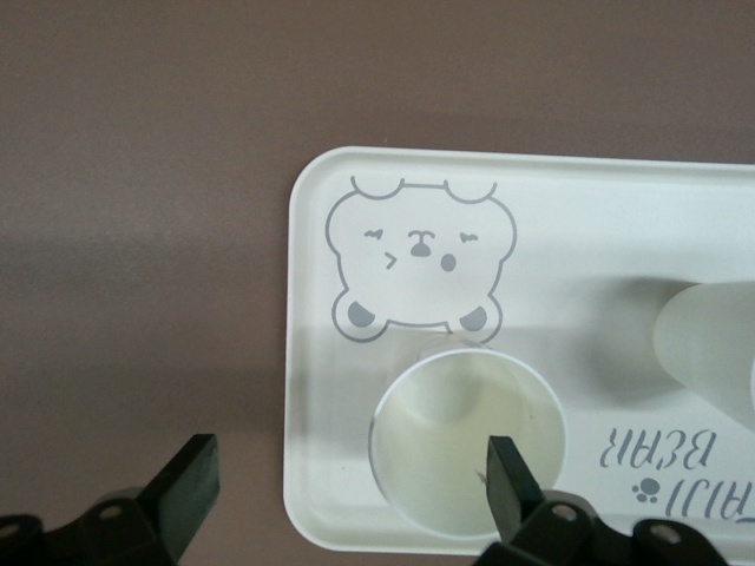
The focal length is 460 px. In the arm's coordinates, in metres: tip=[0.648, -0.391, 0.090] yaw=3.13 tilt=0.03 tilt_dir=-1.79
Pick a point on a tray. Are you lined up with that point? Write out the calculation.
Tray: at (568, 225)
Spot straight below the gripper: (362, 388)
Offset right in the image ≈ 0.115 m
Offset up in the image ≈ 0.088 m
Image right, in the arm's axes = (cos(yaw), sin(yaw)) = (cos(3.13), sin(3.13)) = (-1.000, 0.012)
Image up, in the arm's axes = (-sin(yaw), cos(yaw)) = (-0.012, -1.000)
Move = offset right * image right + offset up * image up = 0.115 * (-1.000, 0.012) + 0.088 * (-0.012, -1.000) = (-0.116, -0.087) m
Target = tip + move = (0.648, -0.391) + (-0.116, -0.087) = (0.532, -0.478) m
Length of the move = sqrt((-0.116)^2 + (-0.087)^2) = 0.145 m
Lined up (within 0.02 m)? 0.145 >= 0.02, so no
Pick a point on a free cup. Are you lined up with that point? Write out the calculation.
Free cup: at (708, 347)
Spot straight below the gripper: (362, 388)
Offset right in the image ≈ 0.158 m
Offset up in the image ≈ 0.030 m
Image right, in the arm's axes = (cos(yaw), sin(yaw)) = (cos(3.13), sin(3.13)) = (-1.000, 0.012)
Image up, in the arm's axes = (-sin(yaw), cos(yaw)) = (-0.012, -1.000)
Move = offset right * image right + offset up * image up = 0.158 * (-1.000, 0.012) + 0.030 * (-0.012, -1.000) = (-0.158, -0.028) m
Target = tip + move = (0.648, -0.391) + (-0.158, -0.028) = (0.490, -0.419) m
Length of the move = sqrt((-0.158)^2 + (-0.028)^2) = 0.160 m
Lined up (within 0.02 m)? 0.160 >= 0.02, so no
